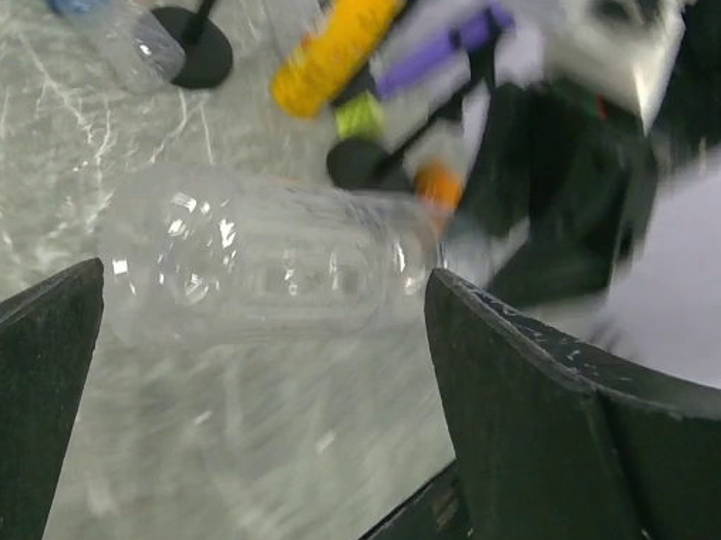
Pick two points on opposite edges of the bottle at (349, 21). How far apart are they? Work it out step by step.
Physical size ≈ 6.3 cm
Edge pixels: (331, 7), (379, 44)
Apparent size = √((379 − 331)² + (44 − 7)²) = 61 px
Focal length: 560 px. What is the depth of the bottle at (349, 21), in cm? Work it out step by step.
Distance = focal length × physical size / apparent size = 560 × 6.3 / 61 = 57.8 cm
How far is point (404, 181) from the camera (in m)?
0.647
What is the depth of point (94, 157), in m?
0.481
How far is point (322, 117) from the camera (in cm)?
65.9
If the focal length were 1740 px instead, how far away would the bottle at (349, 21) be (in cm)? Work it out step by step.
Distance = focal length × physical size / apparent size = 1740 × 6.3 / 61 = 179.7 cm
